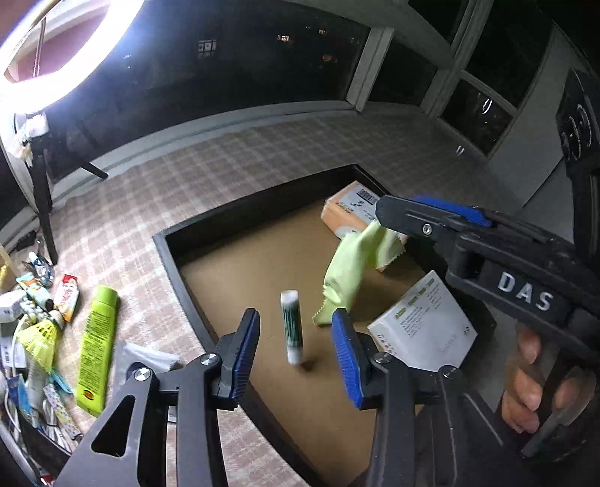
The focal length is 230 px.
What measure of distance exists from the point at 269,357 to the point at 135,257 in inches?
8.06

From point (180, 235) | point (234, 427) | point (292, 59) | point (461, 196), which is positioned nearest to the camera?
point (234, 427)

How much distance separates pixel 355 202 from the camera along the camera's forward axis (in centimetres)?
29.2

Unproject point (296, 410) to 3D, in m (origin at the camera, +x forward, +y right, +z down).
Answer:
(0.190, 0.000, 0.155)

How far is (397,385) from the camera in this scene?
6.1 centimetres

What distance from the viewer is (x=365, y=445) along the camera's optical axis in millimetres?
174

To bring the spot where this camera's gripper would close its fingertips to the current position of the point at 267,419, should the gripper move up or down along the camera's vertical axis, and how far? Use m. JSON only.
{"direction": "down", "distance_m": 0.096}

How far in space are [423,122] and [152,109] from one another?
1.09 m

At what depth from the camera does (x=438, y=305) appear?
0.24 metres

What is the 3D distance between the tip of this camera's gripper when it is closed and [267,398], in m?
0.13

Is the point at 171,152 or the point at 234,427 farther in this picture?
the point at 171,152

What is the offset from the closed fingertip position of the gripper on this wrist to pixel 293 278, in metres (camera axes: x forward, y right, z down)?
(0.139, -0.003, -0.006)

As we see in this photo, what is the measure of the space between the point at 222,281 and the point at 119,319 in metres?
0.14

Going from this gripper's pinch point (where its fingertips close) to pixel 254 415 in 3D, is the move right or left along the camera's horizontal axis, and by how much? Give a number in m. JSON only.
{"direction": "left", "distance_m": 0.032}

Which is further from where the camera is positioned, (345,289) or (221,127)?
(221,127)

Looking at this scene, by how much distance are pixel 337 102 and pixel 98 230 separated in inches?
28.46

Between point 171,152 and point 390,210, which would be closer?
point 390,210

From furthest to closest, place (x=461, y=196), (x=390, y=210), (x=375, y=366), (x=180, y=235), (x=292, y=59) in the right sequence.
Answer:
(x=461, y=196), (x=292, y=59), (x=180, y=235), (x=390, y=210), (x=375, y=366)

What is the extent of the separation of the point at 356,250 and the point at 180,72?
0.44m

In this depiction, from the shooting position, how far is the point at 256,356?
0.703ft

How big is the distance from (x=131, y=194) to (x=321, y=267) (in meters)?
0.32

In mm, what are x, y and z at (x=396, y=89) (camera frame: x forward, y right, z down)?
(729, 430, -702)

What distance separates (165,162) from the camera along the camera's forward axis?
343 mm

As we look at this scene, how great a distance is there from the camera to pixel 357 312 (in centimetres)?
26.1

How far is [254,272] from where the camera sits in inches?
10.42

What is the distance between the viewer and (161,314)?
215 millimetres

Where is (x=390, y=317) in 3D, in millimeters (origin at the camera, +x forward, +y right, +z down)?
(224, 100, 68)
